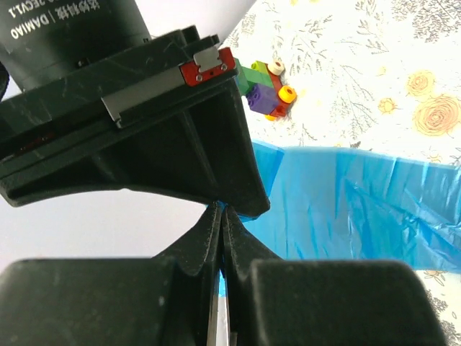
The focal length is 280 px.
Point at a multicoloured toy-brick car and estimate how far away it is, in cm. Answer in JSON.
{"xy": [269, 97], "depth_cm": 44.4}
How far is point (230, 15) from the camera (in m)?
0.677
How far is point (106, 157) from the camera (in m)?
0.113
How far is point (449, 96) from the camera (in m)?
0.273
